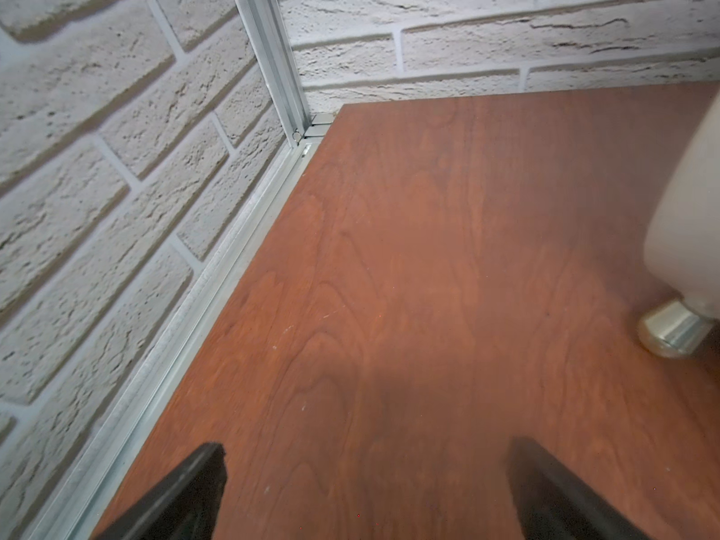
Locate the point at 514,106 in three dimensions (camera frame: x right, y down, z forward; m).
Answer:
(0.167, -0.165, 0.324)

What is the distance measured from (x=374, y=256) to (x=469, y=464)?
0.14 meters

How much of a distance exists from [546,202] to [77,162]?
1.084 feet

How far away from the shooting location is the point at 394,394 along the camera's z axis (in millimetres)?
170

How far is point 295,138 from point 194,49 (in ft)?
0.48

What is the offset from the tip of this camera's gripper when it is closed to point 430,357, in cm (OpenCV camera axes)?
(3.9, -0.4, 8.3)

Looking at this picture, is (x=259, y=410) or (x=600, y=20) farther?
(x=600, y=20)

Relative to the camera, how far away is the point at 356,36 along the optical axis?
353mm

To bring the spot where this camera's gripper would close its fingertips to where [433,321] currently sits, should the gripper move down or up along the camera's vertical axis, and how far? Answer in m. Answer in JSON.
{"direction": "up", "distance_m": 0.022}

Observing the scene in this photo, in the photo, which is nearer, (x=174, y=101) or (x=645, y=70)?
(x=174, y=101)

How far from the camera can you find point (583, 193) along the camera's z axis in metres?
0.23

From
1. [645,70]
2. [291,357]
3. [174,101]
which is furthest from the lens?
[645,70]

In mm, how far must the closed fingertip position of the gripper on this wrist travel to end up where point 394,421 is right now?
73

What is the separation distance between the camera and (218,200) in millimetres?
321

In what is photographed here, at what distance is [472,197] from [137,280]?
0.921 ft

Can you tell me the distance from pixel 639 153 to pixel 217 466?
0.34 meters

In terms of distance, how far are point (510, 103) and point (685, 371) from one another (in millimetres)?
285

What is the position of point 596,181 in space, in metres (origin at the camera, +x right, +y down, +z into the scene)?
(0.186, -0.065, 0.233)

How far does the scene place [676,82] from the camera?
11.43 inches

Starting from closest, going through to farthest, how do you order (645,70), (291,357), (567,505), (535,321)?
(567,505) < (535,321) < (291,357) < (645,70)

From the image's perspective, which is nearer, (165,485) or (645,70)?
(165,485)

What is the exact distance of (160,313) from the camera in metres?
0.27

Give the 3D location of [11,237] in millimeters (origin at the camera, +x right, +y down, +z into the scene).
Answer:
(-199, -17, 179)

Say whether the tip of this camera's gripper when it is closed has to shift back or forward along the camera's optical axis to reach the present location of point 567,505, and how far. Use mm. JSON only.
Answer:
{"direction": "back", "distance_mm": 29}

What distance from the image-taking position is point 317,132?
0.41 metres

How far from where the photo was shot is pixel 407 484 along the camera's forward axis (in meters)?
0.14

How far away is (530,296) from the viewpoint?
0.612 feet
